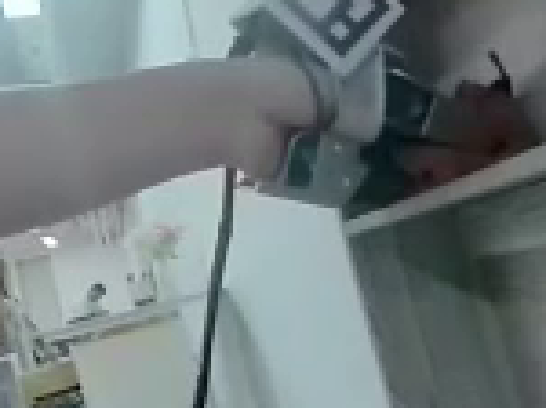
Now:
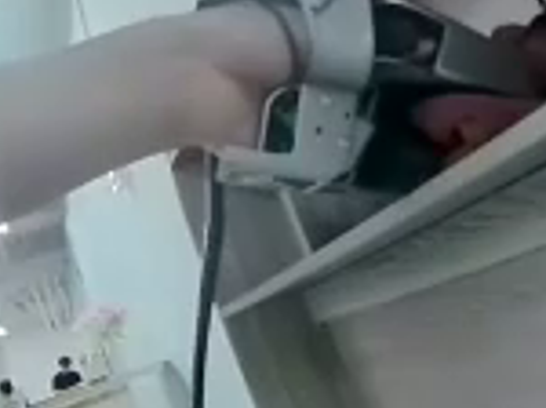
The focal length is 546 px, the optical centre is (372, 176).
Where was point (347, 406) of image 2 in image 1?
[506, 380]
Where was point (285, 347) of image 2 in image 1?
[432, 288]
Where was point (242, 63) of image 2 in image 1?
moved
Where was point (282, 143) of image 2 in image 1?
moved
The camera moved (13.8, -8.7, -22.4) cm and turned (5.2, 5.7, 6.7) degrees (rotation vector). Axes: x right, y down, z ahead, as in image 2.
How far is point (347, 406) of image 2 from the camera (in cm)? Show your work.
In image 1: (506, 380)
Lens distortion: too large to triangulate
Depth ~ 71.6 cm
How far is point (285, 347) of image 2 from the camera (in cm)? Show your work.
In image 1: (432, 288)
Lens distortion: too large to triangulate
Depth ~ 71.9 cm
